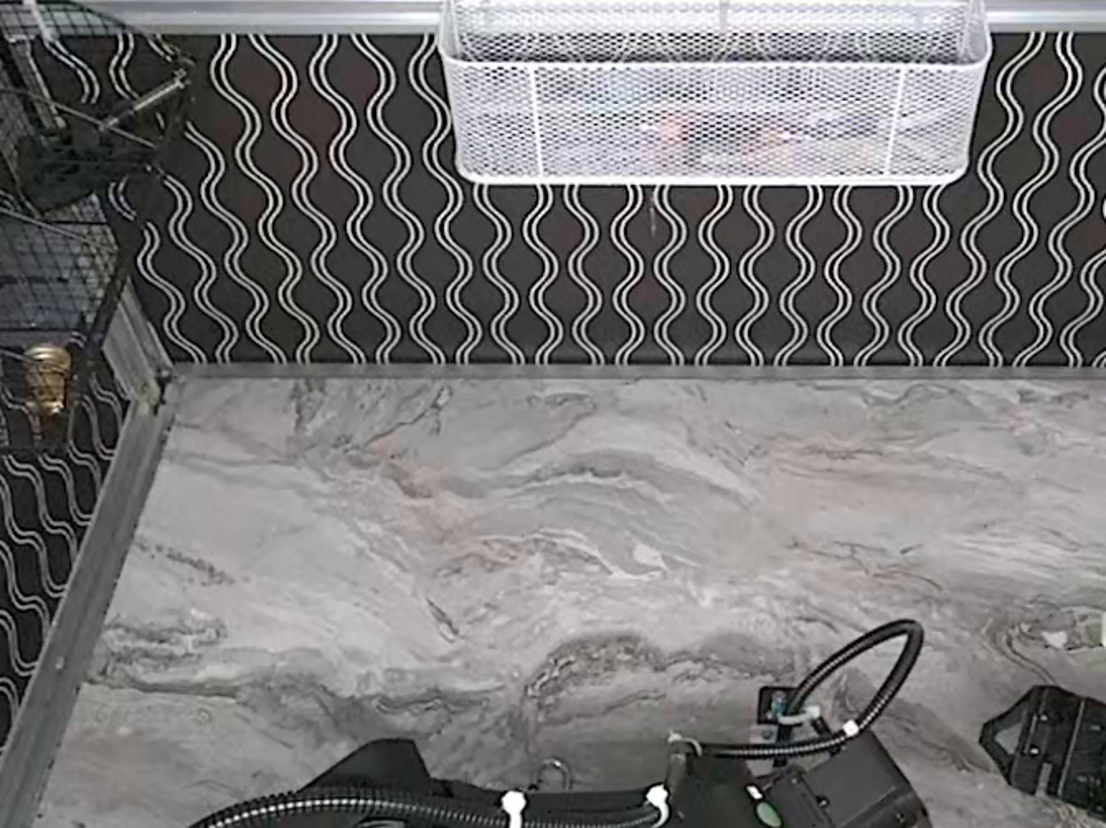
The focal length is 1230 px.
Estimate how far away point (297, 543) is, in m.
1.098
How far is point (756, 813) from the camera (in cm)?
64.8
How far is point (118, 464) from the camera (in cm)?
121.7
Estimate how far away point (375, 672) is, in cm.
101.4
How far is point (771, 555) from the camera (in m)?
1.089
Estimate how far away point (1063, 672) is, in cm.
101.4
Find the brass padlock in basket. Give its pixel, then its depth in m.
(48, 365), 0.828 m
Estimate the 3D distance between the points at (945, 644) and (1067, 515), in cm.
18.9
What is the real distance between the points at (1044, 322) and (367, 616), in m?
0.707
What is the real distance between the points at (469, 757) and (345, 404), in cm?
40.6
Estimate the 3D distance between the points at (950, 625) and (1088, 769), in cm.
31.2
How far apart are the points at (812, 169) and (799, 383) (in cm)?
32.3
